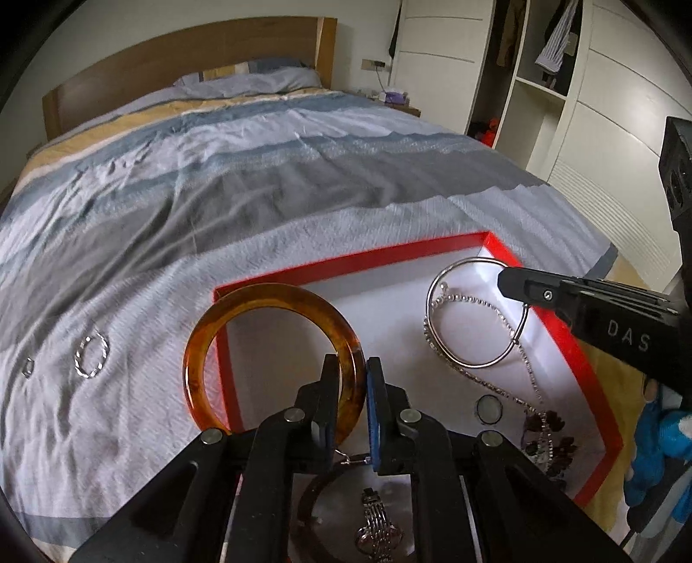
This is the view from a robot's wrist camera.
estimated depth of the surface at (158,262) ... 18.9 centimeters.
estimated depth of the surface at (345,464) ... 11.5 centimeters.
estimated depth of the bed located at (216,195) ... 26.3 centimeters.
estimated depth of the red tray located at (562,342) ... 14.3 centimeters.
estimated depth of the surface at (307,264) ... 15.1 centimeters.
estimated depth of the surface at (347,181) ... 29.5 centimeters.
